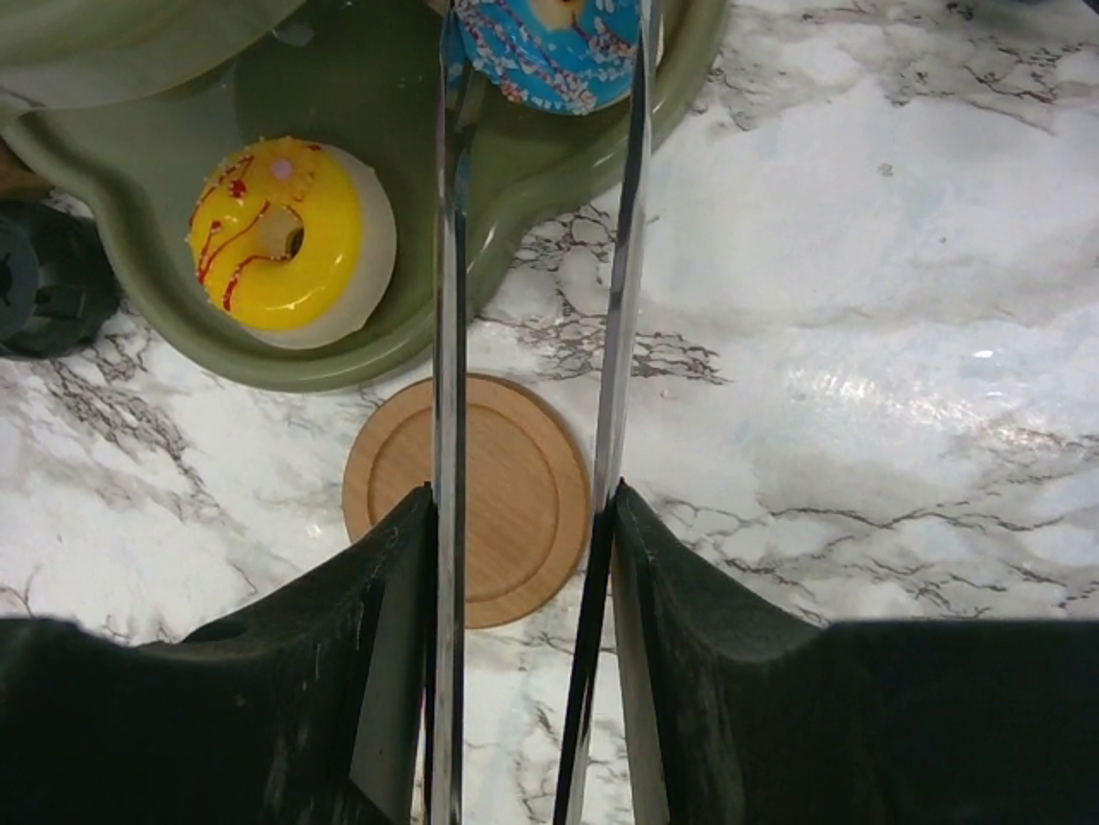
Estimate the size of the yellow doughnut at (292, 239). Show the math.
Actual size ≈ 6.7 cm
Edge pixels: (207, 182), (380, 297)
Size in pixels = √((380 - 207)² + (297 - 182)²) = 208 px
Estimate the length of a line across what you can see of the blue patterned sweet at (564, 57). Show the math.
Actual size ≈ 4.3 cm
Edge pixels: (469, 57), (632, 57)
Size in pixels = 632 - 469 = 163 px
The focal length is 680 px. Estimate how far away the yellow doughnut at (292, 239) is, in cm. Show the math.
Depth = focal length × actual size / size in pixels = 680 × 6.7 / 208 = 21.9 cm
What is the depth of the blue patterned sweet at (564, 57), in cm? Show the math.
Depth = focal length × actual size / size in pixels = 680 × 4.3 / 163 = 17.9 cm
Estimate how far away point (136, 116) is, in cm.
24.0
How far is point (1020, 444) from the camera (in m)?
0.206
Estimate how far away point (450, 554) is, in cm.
13.9
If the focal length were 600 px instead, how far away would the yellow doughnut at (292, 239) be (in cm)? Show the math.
Depth = focal length × actual size / size in pixels = 600 × 6.7 / 208 = 19.3 cm
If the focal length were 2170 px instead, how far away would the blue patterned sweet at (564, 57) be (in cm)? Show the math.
Depth = focal length × actual size / size in pixels = 2170 × 4.3 / 163 = 57.2 cm
